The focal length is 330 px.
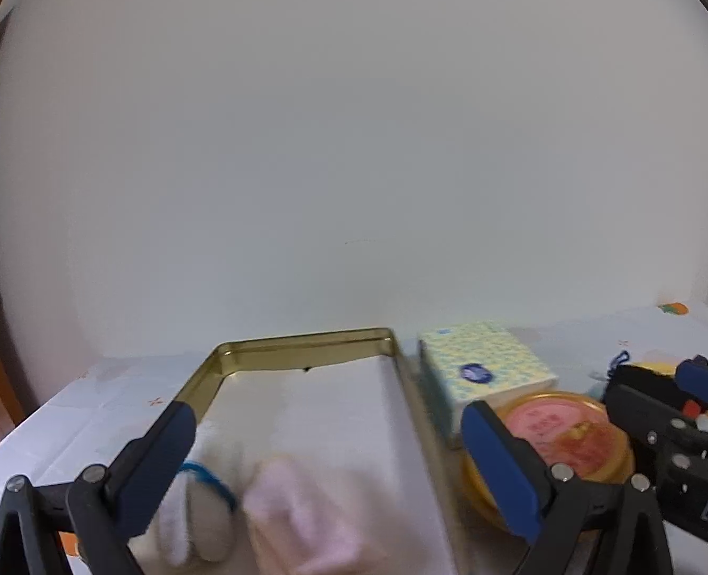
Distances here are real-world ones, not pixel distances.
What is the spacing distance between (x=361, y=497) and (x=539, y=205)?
395 mm

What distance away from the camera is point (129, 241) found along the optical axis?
36.9 cm

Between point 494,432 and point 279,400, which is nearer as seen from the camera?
point 494,432

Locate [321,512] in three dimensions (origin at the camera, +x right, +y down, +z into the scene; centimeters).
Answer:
(-1.5, 11.7, 13.8)

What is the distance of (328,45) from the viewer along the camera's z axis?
31.6 cm

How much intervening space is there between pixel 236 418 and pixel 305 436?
71mm

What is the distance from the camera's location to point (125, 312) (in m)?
0.392

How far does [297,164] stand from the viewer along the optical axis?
35.9 cm

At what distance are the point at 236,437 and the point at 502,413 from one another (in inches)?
8.05

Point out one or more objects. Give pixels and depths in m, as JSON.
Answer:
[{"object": "gold tray", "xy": [302, 344], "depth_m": 0.335}, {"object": "white rolled sock", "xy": [201, 518], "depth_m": 0.124}]

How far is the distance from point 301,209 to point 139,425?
0.299 metres

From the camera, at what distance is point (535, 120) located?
0.340 meters

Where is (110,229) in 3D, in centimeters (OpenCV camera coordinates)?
(-34.4, -9.1, 36.2)

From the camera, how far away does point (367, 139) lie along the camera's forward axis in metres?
0.353

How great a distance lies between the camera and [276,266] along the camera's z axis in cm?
38.9

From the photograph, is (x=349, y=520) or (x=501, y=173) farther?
(x=501, y=173)

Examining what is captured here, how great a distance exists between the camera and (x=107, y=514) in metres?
0.041

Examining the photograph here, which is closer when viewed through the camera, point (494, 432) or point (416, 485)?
point (494, 432)
